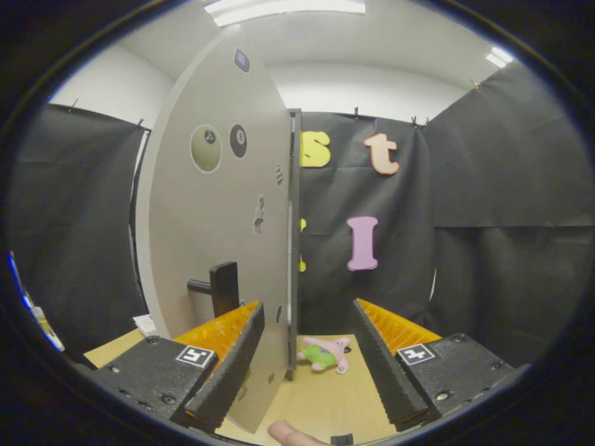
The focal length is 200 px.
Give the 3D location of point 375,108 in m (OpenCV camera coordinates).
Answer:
(0.446, -0.755, 0.894)

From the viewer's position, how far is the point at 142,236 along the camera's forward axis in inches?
4.00

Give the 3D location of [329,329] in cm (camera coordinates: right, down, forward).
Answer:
(16.0, 62.2, 86.6)

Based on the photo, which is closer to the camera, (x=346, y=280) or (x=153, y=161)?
(x=153, y=161)

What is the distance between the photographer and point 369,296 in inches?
33.25

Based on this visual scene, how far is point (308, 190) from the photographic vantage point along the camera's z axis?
88.7 cm

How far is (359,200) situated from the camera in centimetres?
86.0

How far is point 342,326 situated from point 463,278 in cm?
64.5

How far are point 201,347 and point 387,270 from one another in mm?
914

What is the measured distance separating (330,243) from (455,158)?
2.442 ft

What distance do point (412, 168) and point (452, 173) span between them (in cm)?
21.4

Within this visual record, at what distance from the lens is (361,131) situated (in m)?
0.866

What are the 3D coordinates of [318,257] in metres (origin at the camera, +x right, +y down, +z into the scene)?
(0.095, 0.175, 0.874)

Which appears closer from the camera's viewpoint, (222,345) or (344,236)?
(222,345)

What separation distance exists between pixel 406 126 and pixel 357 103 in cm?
31.7

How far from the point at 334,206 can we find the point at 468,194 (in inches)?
24.12

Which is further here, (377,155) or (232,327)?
(377,155)

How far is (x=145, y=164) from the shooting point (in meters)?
0.102

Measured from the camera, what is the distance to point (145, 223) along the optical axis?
10.2 centimetres

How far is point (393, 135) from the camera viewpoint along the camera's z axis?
2.763ft

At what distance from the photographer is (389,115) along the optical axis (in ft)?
2.885
